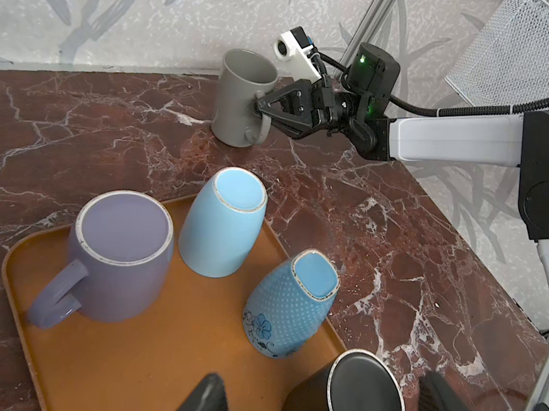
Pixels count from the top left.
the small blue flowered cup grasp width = 7.2 centimetres
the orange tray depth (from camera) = 30.3 centimetres
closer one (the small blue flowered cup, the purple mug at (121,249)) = The purple mug
